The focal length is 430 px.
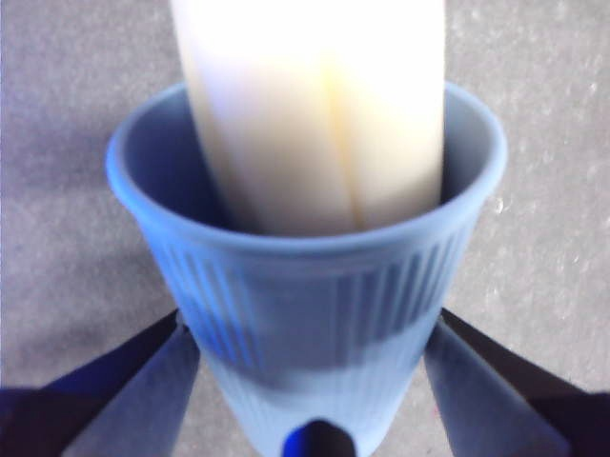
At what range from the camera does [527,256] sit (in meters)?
0.346

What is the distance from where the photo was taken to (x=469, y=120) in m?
0.090

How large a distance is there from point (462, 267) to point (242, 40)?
0.839 feet

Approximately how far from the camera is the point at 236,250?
62 mm

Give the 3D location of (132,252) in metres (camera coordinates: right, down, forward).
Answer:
(-0.065, 0.009, 0.156)

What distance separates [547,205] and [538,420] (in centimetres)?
30.8

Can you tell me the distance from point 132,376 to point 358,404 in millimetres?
49

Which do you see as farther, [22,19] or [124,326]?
[124,326]

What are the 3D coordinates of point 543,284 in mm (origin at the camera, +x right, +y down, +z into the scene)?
(203, 50, 379)

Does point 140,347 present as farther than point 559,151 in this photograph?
No

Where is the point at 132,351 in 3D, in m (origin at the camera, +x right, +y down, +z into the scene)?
(-0.039, 0.027, 0.094)

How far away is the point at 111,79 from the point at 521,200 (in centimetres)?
28.2

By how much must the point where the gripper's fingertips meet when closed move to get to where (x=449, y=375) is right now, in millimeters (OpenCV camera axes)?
(34, 11, -26)

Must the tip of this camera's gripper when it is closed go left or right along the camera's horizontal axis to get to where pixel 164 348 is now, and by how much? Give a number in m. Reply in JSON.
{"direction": "left", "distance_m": 0.034}

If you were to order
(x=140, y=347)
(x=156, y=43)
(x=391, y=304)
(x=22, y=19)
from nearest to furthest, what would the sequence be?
1. (x=391, y=304)
2. (x=140, y=347)
3. (x=22, y=19)
4. (x=156, y=43)

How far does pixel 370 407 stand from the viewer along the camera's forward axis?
0.102 metres

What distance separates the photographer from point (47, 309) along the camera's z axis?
0.144m

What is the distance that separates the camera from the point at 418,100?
0.081 metres

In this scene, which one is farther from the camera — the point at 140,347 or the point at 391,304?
the point at 140,347

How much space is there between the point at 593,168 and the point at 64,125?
0.401m

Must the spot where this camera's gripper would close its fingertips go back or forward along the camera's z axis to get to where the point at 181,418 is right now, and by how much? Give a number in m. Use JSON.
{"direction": "back", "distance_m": 0.022}

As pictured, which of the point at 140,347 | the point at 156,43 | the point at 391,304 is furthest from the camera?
the point at 156,43

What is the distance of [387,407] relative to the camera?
110mm

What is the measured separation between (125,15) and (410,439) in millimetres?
312

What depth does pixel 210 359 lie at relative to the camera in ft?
0.322

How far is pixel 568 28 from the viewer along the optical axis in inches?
11.39

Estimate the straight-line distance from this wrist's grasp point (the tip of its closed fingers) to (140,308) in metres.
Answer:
0.072
